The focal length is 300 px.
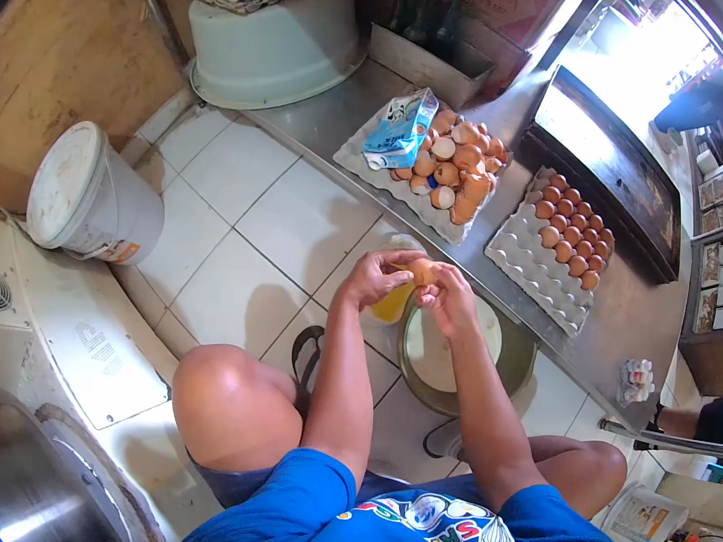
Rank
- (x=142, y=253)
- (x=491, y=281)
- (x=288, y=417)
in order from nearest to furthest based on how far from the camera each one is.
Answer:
(x=288, y=417) → (x=491, y=281) → (x=142, y=253)

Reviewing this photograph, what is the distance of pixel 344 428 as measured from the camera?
1.155ft

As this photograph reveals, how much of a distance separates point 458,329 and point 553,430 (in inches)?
28.26

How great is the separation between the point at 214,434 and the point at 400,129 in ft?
1.87

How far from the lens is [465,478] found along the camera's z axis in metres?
0.43

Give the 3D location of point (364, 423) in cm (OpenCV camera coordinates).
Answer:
(0.2, 20.8, 37.2)

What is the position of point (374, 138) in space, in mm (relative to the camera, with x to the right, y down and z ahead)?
(24, -265, 557)

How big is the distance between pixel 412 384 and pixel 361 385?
9.17 inches

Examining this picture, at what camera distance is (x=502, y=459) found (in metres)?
0.32

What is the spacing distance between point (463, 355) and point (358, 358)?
0.541ft

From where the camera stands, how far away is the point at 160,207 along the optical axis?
0.79 meters

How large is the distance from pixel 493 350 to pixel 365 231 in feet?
1.55

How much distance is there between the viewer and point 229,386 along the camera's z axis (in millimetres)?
278

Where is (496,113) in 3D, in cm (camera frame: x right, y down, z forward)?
(44.7, -53.6, 83.0)

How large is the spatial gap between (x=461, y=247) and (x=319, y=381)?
1.239ft

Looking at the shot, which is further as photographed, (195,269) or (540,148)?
(195,269)

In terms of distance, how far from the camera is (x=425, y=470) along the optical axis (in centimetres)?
68.4

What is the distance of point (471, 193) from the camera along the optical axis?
1.617 feet

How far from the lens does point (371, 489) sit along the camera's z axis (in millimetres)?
387

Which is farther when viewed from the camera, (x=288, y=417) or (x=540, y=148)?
(x=540, y=148)

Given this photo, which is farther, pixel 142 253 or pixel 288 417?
pixel 142 253

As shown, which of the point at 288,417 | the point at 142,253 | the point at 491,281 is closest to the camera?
the point at 288,417

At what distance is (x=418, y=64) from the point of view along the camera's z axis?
0.59m
